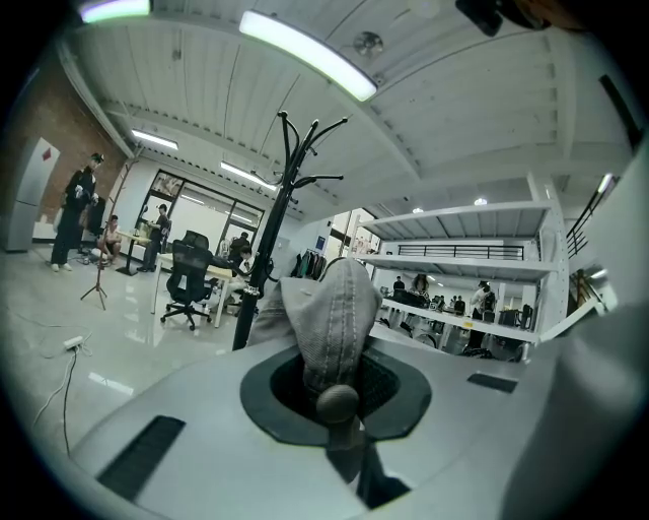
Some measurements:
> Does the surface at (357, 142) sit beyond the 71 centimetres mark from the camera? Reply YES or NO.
YES.
